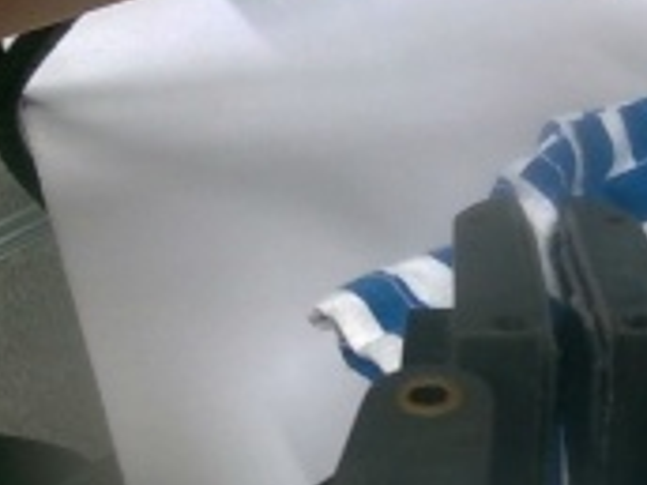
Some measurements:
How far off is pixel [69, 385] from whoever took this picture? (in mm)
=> 1135
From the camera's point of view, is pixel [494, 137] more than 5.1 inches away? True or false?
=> true
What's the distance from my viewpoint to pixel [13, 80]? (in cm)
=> 32
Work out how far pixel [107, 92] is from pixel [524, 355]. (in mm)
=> 262
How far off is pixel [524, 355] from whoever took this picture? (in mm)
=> 75
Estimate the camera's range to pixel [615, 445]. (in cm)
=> 7
